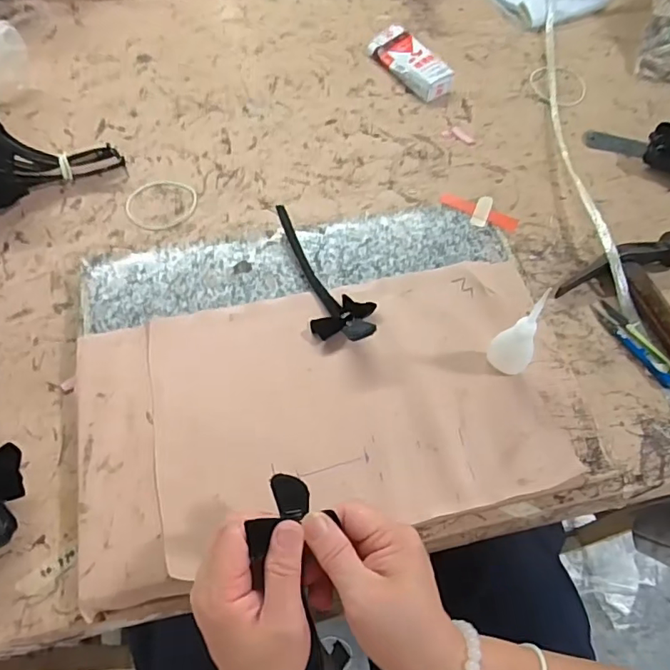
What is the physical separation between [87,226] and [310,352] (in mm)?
277

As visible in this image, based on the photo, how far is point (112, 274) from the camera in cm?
49.0

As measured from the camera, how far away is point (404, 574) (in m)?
0.281

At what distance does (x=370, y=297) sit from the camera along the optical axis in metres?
0.468

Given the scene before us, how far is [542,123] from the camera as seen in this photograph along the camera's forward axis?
62.1 centimetres

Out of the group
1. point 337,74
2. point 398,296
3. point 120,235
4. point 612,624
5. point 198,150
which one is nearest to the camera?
point 398,296

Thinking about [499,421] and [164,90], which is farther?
[164,90]

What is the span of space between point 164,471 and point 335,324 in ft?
0.590

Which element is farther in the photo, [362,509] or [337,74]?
[337,74]

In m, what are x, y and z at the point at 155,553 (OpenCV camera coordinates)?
(-0.126, 0.155, 0.359)

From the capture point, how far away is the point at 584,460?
0.389 metres

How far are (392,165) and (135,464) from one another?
0.402 m

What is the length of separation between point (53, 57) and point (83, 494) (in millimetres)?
550

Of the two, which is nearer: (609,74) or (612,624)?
(609,74)

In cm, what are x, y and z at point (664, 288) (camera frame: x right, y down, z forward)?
(32.6, -4.4, 50.1)

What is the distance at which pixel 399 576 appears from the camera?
11.00 inches

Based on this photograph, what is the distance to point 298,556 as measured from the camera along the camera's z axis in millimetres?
291

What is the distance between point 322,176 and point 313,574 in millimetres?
416

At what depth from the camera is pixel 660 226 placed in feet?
1.787

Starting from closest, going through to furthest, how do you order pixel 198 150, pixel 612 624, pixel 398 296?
pixel 398 296
pixel 198 150
pixel 612 624

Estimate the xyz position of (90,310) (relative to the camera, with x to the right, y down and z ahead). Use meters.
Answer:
(-0.213, -0.019, 0.472)

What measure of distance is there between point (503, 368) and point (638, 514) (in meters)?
0.435

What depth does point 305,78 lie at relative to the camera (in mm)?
654
